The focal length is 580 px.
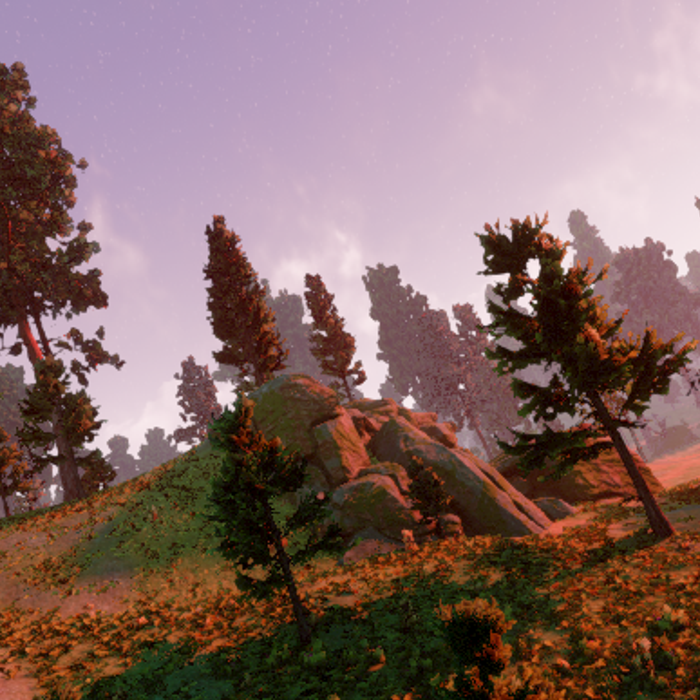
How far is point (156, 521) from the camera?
2689cm

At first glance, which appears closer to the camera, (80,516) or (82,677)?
(82,677)

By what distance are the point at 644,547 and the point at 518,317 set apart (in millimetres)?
8098

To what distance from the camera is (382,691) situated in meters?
10.7

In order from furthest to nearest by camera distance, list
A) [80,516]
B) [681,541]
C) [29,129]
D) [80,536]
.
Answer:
[29,129], [80,516], [80,536], [681,541]

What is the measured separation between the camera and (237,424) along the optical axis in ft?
46.5

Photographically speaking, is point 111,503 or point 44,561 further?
point 111,503

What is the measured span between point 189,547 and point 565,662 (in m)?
18.6

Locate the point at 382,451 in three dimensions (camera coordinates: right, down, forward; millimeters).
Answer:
(1913, 5962, 32616)

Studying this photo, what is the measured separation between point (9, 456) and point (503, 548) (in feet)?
107

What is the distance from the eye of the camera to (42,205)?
51.4 m

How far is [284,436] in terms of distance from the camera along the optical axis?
29.4 m

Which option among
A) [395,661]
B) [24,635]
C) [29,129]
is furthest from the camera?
[29,129]

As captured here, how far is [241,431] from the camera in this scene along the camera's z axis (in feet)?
47.3

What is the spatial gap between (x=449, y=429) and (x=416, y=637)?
37820 millimetres

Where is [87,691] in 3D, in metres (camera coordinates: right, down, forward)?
(-5.80, 7.63, 12.41)

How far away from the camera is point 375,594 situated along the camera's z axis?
16.3 m

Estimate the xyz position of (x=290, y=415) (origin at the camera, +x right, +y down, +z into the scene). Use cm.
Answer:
(-305, 356, 2999)

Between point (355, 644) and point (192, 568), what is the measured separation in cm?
1300

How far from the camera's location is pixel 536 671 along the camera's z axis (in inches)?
226

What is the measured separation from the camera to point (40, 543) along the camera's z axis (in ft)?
87.8

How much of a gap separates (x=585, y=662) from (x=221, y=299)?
36244mm

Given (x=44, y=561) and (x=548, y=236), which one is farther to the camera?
(x=44, y=561)
